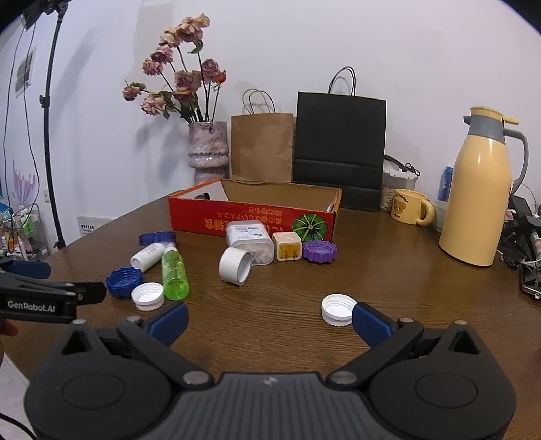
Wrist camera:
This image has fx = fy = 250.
Determine the distance from the point at (477, 317) to the point at (308, 215). Give it in mm. Digits only.
309
Which one's nearer, the point at (327, 237) or the point at (376, 76)?
point at (327, 237)
Would you say the point at (477, 317) lies more than 170 millimetres from where the camera is? (Y/N)
Y
Give me the direct distance from the point at (376, 76) to the point at (315, 212). Give it in mm. Digits only.
588
